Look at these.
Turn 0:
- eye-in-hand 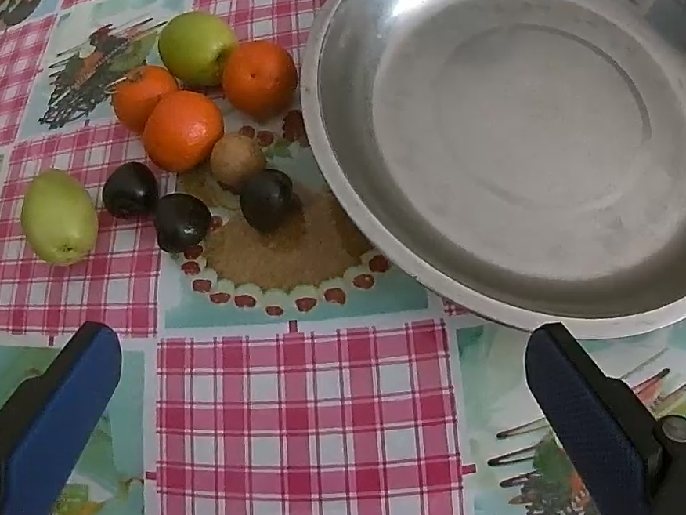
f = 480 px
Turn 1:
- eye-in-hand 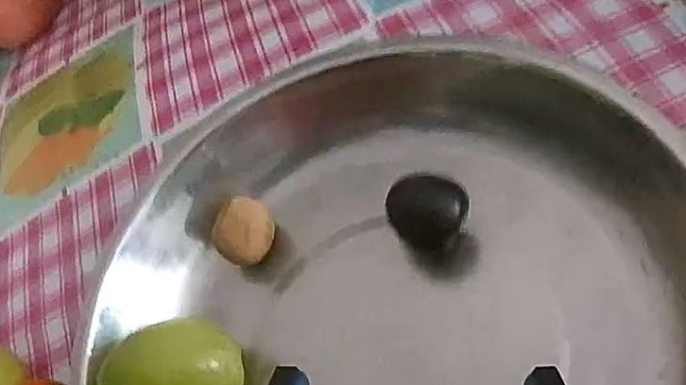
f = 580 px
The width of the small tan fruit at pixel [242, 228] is 2.6cm.
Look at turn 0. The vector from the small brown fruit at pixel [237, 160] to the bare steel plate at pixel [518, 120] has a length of 13.5cm.
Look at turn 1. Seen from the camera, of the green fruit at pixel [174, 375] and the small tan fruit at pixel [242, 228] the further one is the small tan fruit.
